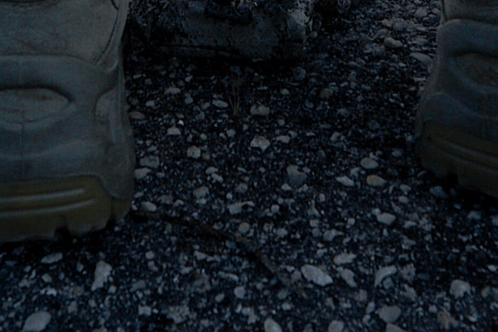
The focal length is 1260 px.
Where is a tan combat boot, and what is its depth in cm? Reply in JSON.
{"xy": [21, 48], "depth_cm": 49.4}
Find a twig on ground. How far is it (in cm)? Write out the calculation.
Pixel: (228, 239)
Endpoints: (132, 213), (306, 293)
Span in pixels = √((306 - 132)² + (293 - 213)²) = 192 px
Physical span ≈ 7.9 cm
Distance from the camera = focal length × physical span / span in pixels = 1260 × 7.9 / 192 = 51.8 cm
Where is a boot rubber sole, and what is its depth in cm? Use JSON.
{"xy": [23, 210], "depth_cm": 49.1}
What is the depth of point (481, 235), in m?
0.52
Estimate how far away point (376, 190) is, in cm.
55.0
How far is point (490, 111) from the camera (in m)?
0.52
